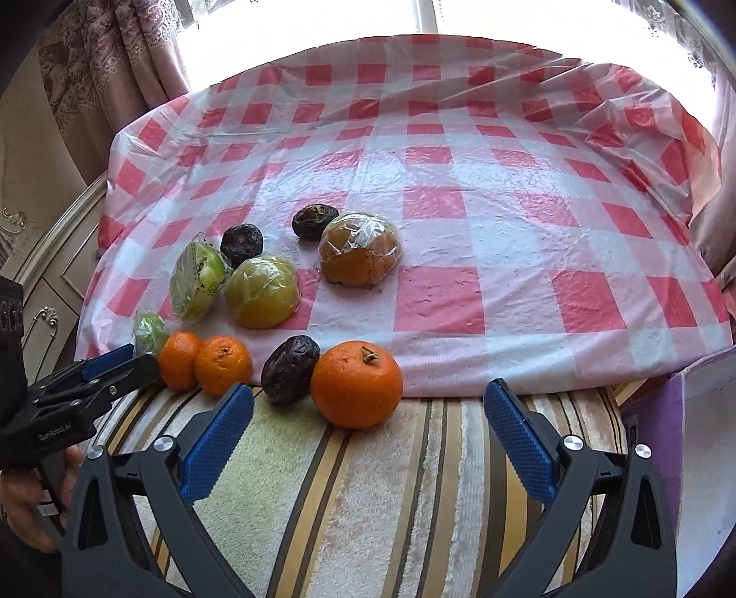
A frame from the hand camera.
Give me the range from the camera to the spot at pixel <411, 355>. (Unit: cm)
16.0 centimetres
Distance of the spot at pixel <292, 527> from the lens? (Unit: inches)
3.4 inches
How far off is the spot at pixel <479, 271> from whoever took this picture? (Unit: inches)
7.5 inches
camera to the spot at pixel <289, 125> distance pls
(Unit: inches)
17.8 inches
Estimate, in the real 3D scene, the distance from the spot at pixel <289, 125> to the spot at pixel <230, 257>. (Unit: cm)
38.9 centimetres
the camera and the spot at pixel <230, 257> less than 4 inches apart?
no
